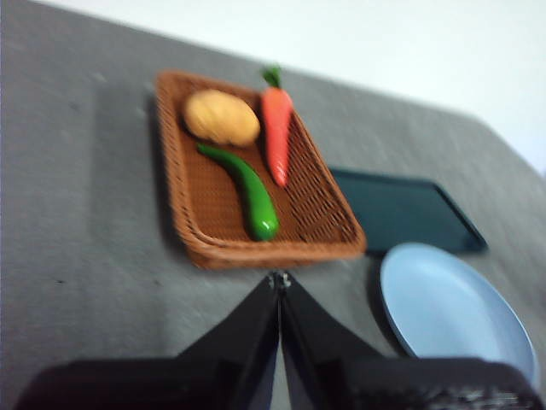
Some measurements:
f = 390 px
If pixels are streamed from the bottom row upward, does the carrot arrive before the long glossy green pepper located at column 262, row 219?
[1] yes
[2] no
[2]

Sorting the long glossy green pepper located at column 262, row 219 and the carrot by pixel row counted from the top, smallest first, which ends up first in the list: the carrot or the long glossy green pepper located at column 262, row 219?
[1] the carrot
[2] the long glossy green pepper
[1]

